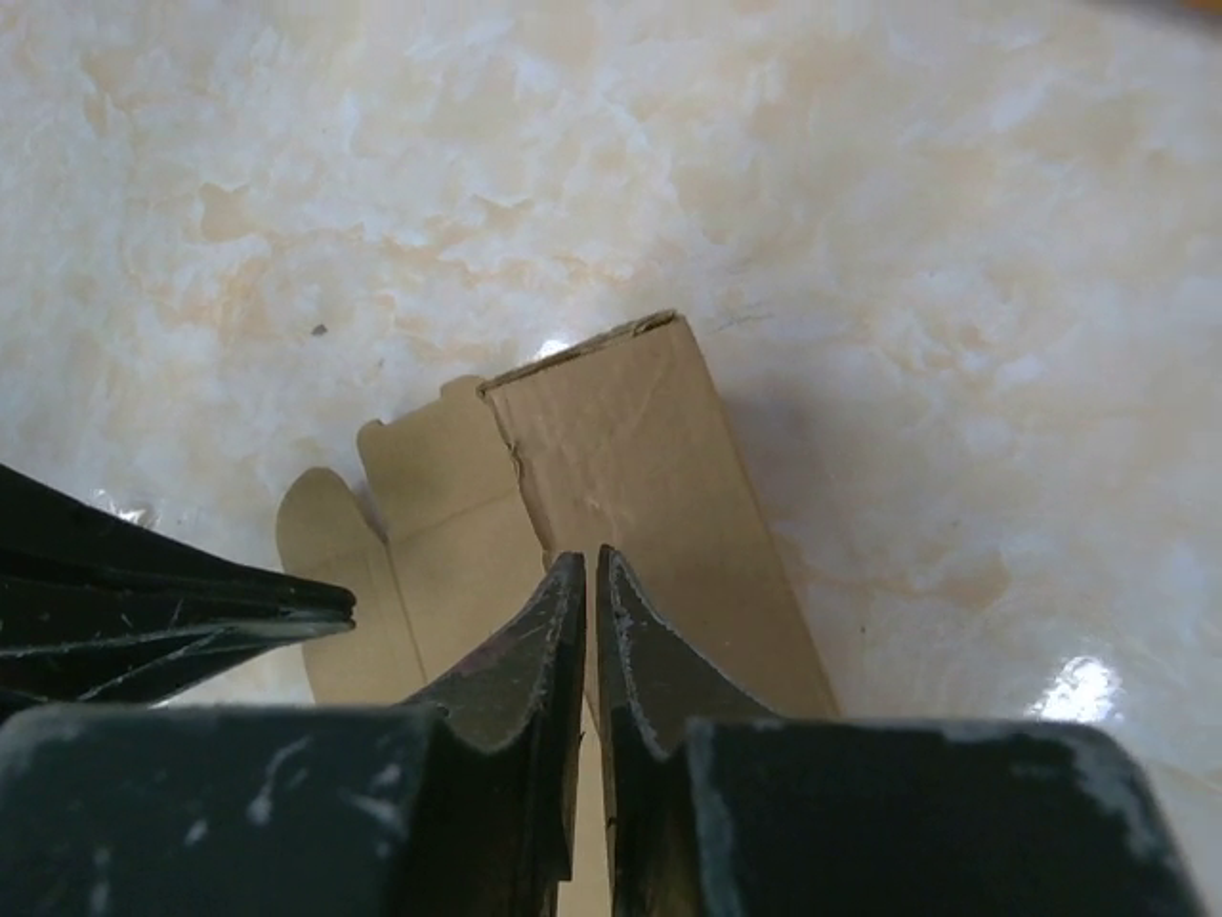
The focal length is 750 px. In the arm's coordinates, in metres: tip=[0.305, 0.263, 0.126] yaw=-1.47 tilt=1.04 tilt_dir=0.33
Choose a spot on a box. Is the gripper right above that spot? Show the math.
Box: pixel (596, 444)
Going straight down, the gripper lands at: (713, 564)
Gap right in the picture ≈ -0.004 m
Gap up in the picture ≈ 0.027 m
Picture right, in the arm's axes = (cos(yaw), sin(yaw)) = (cos(-1.47), sin(-1.47)) = (0.101, -0.995)
Picture up, in the arm's axes = (-sin(yaw), cos(yaw)) = (0.995, 0.101)
Move = gap right × picture right + gap up × picture up = -0.004 × (0.101, -0.995) + 0.027 × (0.995, 0.101) = (0.026, 0.007) m
Target = tip + move = (0.305, 0.263) + (0.026, 0.007) = (0.331, 0.270) m
Length of the move = √(0.026² + 0.007²) = 0.027 m
Lined up (within 0.02 m)? 0.027 ≥ 0.02, so no
